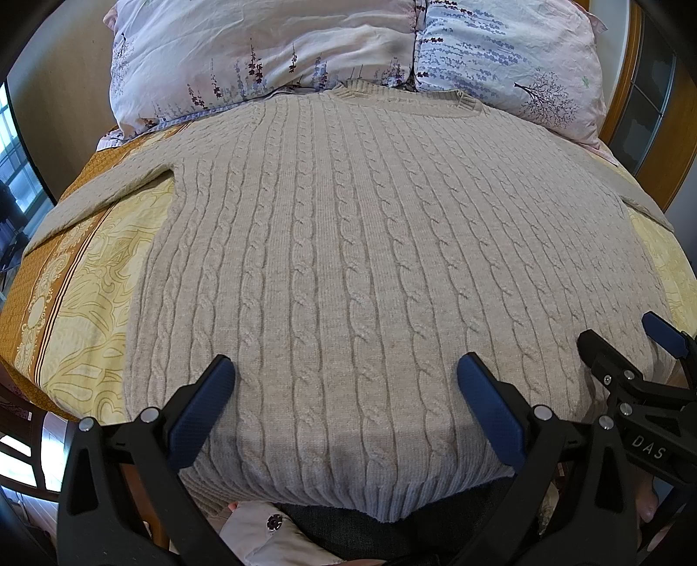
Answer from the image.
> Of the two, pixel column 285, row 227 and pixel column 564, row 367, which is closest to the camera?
Pixel column 564, row 367.
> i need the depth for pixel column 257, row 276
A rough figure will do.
0.14 m.
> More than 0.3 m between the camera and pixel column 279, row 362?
No.
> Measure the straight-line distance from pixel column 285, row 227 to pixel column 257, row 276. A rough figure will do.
0.04 m.
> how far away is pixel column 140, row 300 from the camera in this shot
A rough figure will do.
0.13 m.
